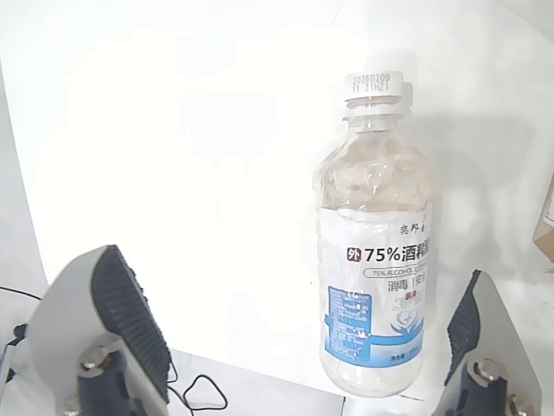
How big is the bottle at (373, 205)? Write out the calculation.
Physical span ≈ 17.2 cm
Edge pixels: (370, 73), (379, 396)
Span in pixels = √((379 - 370)² + (396 - 73)²) = 323 px
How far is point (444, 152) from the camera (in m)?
0.199
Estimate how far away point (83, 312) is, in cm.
8.8
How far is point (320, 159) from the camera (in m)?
0.218
